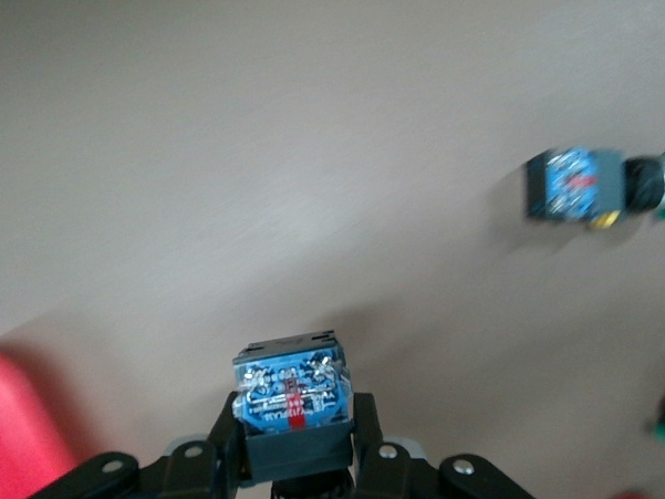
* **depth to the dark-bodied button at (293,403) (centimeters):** 14.0
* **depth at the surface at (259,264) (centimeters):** 24.1
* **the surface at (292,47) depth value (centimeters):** 23.9
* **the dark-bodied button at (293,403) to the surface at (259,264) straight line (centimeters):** 11.3
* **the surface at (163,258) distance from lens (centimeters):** 24.0
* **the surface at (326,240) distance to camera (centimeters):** 24.2
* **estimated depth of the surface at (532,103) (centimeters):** 24.2
